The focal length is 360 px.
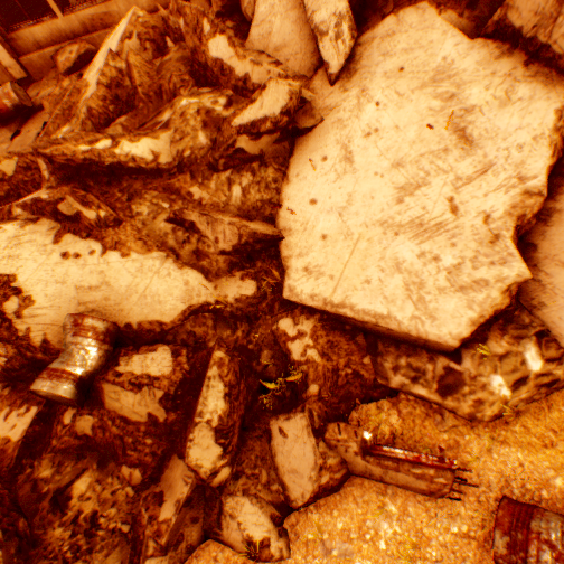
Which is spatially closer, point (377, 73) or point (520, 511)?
point (520, 511)

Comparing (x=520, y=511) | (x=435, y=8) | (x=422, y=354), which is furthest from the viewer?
(x=435, y=8)

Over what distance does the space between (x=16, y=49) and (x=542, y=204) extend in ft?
38.0

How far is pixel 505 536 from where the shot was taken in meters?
2.64

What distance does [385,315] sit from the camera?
3.42m

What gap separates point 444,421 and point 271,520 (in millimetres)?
1966

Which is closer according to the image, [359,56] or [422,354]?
[422,354]

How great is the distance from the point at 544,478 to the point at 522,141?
122 inches

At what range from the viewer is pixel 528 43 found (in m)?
3.55

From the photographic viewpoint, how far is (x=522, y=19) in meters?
3.52

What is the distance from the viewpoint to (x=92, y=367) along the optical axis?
3576 mm

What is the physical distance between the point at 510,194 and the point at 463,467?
8.53ft

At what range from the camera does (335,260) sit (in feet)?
12.6

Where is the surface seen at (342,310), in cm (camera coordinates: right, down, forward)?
(63, 30, 363)

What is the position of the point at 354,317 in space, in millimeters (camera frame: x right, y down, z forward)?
(728, 358, 3567)

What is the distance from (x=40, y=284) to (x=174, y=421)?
2.17m

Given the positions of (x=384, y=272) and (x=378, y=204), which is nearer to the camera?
(x=384, y=272)

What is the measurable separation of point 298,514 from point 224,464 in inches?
35.2

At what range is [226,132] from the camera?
4.17 metres

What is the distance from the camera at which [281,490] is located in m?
3.55

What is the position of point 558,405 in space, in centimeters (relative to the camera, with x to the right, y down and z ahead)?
(256, 115, 322)

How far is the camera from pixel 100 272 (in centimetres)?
428

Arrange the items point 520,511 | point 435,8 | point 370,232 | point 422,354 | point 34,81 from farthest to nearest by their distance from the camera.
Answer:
1. point 34,81
2. point 435,8
3. point 370,232
4. point 422,354
5. point 520,511
